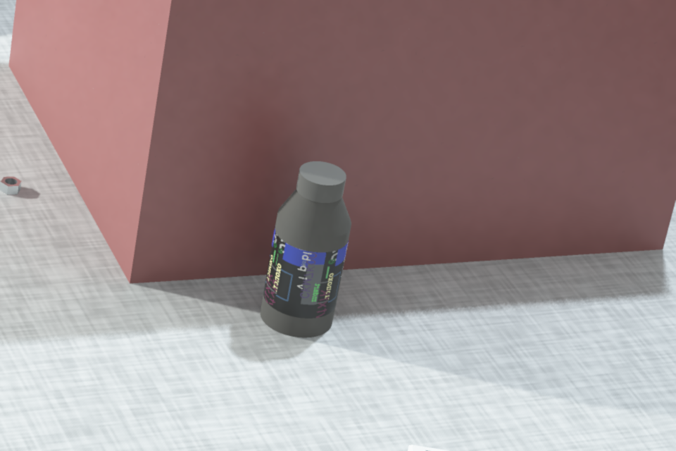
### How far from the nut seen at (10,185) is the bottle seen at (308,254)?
about 0.24m

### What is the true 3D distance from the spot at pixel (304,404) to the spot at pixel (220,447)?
about 0.08m

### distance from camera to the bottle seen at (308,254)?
about 1.71m

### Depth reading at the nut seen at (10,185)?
about 1.83m

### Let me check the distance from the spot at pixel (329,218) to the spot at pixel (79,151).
about 0.23m

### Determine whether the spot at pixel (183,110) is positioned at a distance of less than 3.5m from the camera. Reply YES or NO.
YES

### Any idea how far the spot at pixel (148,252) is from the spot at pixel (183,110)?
about 0.11m

